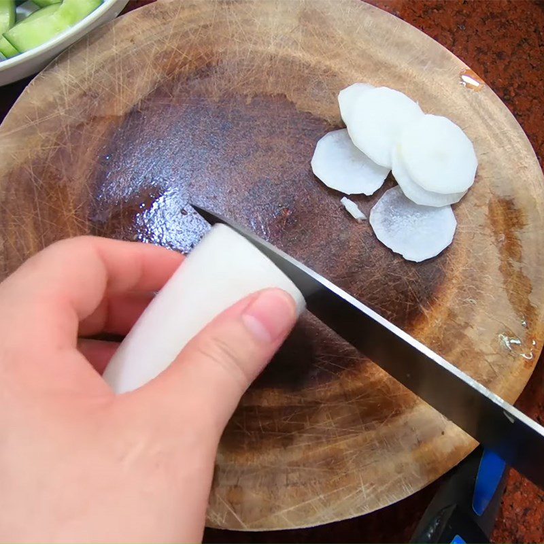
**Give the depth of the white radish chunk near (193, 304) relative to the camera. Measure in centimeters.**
approximately 28.3 cm

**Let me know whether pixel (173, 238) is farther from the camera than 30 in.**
no

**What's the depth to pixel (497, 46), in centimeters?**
approximately 42.8 cm

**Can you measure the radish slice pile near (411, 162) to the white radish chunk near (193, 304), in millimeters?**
approximately 126 mm

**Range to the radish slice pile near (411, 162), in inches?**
approximately 13.9 in

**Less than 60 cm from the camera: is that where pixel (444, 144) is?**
yes

